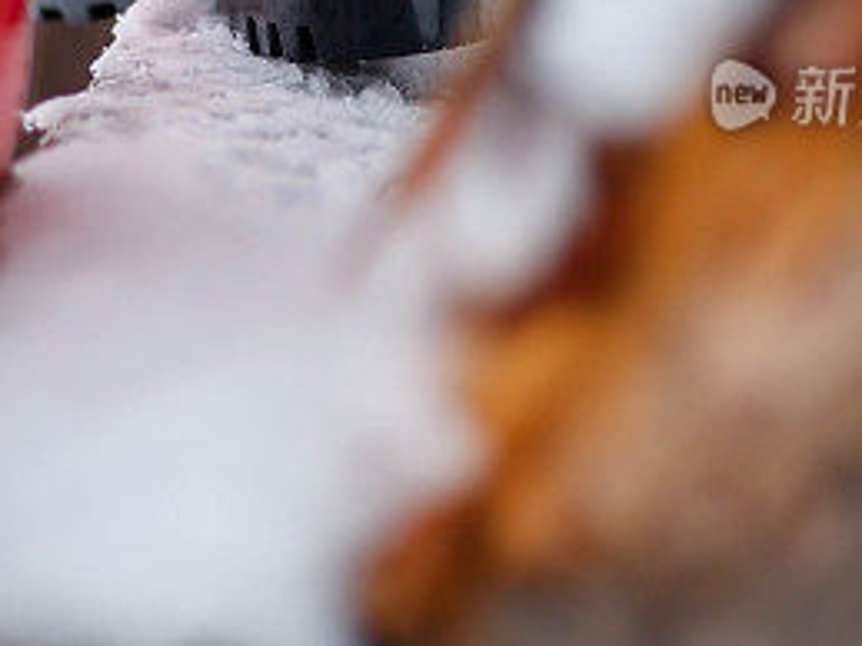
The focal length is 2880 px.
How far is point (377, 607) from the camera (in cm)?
56.0
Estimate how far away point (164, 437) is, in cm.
61.2
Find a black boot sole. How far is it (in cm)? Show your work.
Position in the image: (314, 1)
Endpoints: (34, 1), (487, 4)
Span in pixels = sqrt((487 - 34)^2 + (4 - 1)^2) = 453 px
Real span: about 18.8 cm
Depth = focal length * real span / span in pixels = 2880 * 18.8 / 453 = 119.5 cm
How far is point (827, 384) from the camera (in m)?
0.548
